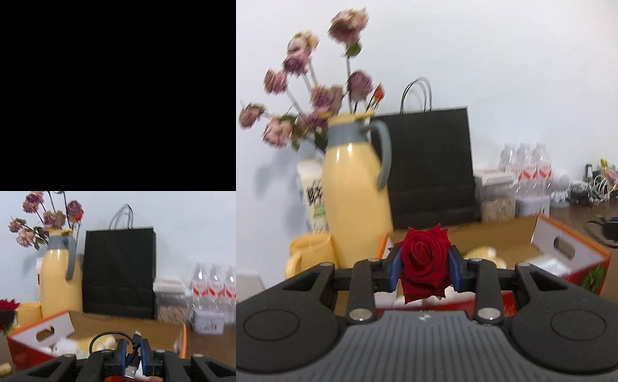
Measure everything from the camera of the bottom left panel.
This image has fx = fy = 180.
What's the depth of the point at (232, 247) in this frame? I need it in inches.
21.7in

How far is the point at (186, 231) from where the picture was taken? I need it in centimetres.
60.2cm

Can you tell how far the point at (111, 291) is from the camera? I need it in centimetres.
60.1cm

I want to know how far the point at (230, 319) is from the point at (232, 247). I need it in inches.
11.0in

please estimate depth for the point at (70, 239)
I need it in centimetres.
46.3cm

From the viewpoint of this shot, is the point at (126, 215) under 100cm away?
yes

